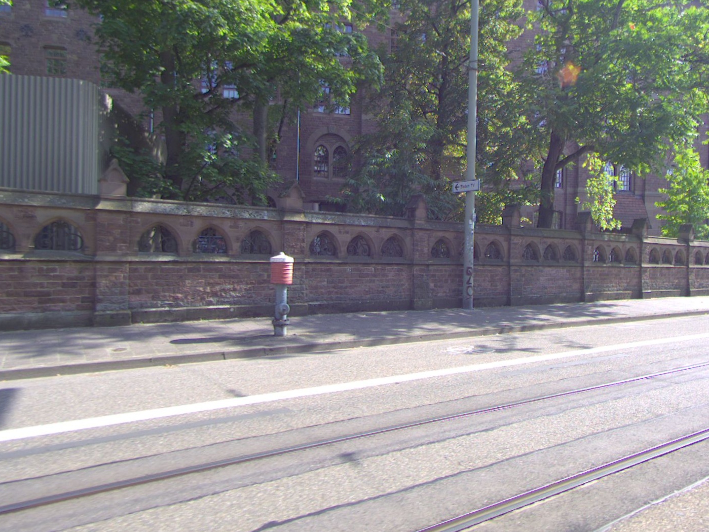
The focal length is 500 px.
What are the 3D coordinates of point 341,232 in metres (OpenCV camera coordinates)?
(-0.30, -0.75, 11.53)

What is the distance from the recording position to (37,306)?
28.0 ft

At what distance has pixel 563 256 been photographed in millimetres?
16041

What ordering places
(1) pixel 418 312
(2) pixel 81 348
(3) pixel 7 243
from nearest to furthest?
(2) pixel 81 348
(3) pixel 7 243
(1) pixel 418 312

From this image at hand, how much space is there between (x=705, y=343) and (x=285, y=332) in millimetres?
7648

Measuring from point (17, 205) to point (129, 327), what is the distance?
8.44 ft

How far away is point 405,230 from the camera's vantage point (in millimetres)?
12543

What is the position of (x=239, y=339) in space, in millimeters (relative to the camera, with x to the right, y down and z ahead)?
(-1848, 1131, 8196)

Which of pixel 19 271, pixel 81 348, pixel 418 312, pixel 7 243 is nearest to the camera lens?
pixel 81 348

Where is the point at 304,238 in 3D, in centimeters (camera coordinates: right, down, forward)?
(-110, -58, 1107)

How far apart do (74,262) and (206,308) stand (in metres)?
2.40

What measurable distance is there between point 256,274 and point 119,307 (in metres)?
2.64

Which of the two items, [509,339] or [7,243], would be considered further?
[7,243]

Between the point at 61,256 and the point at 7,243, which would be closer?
the point at 61,256

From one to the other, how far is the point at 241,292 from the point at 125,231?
2.45 meters

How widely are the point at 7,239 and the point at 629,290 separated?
1853cm

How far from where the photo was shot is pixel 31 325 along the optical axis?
845 cm

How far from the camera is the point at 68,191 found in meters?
8.75

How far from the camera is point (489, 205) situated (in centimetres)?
1979

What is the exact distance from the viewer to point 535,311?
42.1 feet

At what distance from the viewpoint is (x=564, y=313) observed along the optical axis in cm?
1268

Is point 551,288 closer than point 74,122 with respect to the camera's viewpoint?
No

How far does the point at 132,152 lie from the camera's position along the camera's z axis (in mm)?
11130
